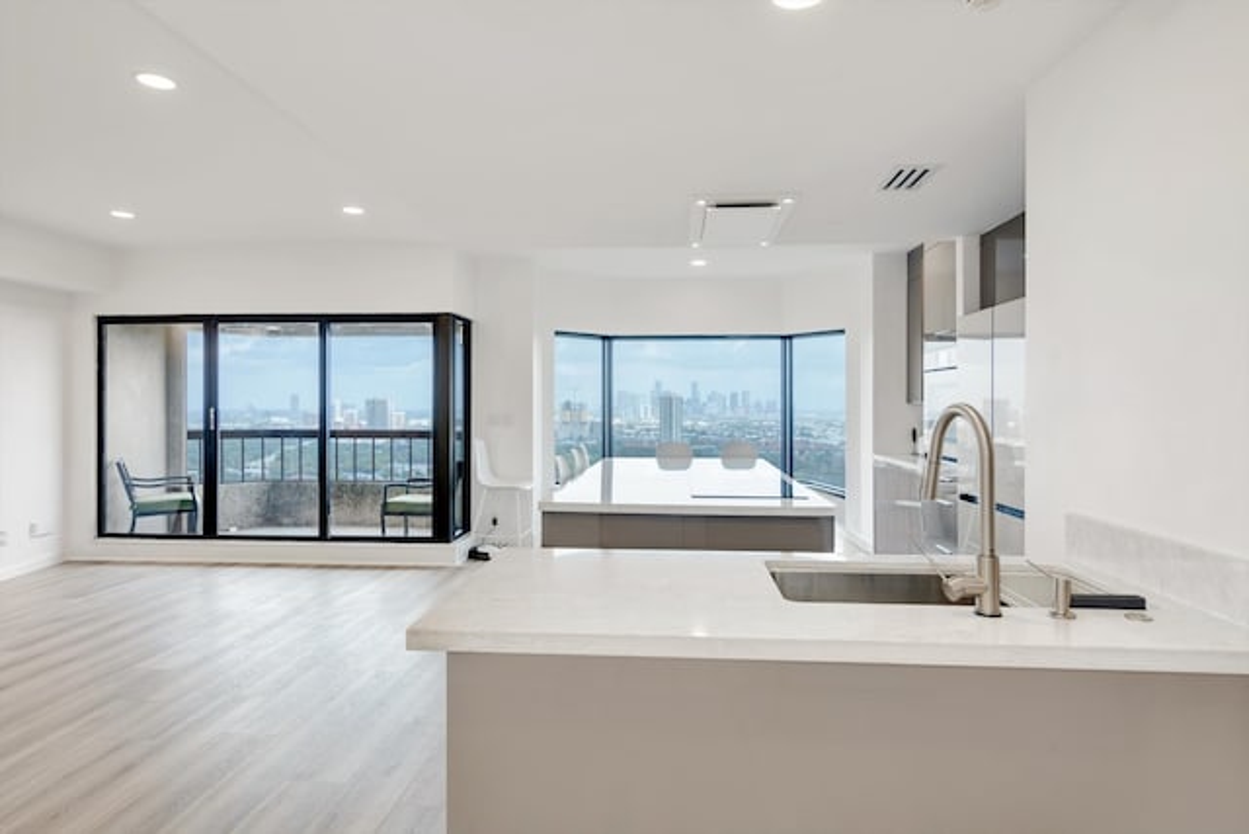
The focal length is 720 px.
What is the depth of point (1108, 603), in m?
1.431
